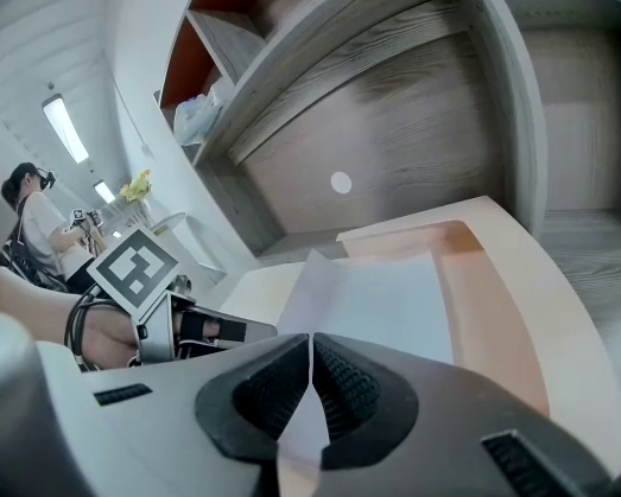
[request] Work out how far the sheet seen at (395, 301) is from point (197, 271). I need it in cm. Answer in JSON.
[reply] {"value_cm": 116.0}
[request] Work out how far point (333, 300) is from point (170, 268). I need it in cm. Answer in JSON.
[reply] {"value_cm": 21.8}
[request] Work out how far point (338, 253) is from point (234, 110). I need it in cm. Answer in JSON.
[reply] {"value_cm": 33.6}
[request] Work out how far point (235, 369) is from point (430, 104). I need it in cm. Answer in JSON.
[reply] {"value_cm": 35.3}
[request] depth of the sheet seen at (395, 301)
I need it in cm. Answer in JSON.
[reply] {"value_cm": 21.4}
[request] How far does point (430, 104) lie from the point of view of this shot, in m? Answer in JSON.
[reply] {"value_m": 0.188}
